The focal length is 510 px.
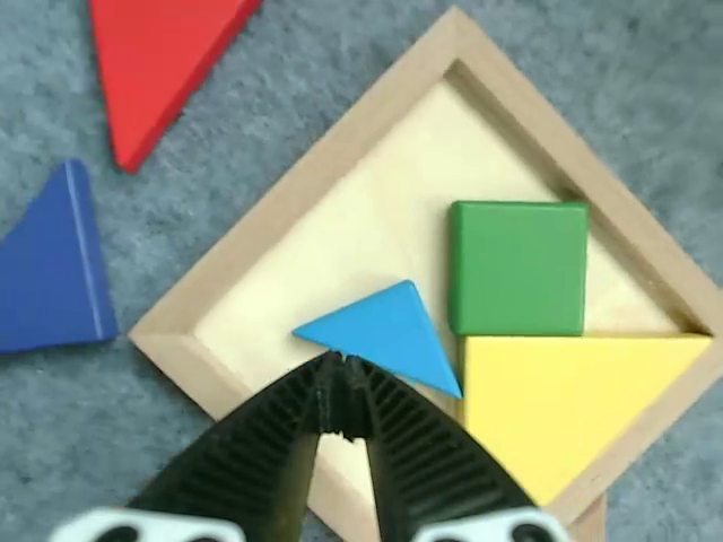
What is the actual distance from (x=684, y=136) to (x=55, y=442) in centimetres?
19.5

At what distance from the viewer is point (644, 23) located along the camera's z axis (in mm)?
143

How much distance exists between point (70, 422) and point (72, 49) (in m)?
0.100

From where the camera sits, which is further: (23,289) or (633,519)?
(633,519)

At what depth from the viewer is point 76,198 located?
129 mm

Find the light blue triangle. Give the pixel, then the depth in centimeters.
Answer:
(384, 332), 13.5 centimeters

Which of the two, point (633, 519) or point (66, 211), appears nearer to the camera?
point (66, 211)

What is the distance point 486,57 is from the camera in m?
0.132

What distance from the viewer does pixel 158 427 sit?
14.2 centimetres

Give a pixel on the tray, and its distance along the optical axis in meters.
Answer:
(299, 186), 0.131 meters

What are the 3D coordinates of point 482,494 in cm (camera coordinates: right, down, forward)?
(1.7, 3.5, 8.2)

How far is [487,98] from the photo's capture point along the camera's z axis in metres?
0.135

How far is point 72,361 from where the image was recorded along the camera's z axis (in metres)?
0.139

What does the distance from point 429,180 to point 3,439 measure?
0.449ft

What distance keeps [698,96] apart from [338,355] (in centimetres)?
12.5

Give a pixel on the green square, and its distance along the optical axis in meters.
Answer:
[519,270], 0.134 meters

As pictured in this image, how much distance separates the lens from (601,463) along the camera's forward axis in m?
0.140

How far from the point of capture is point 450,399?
0.143 metres

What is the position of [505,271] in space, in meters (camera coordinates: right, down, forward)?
(0.034, 0.000, 0.133)
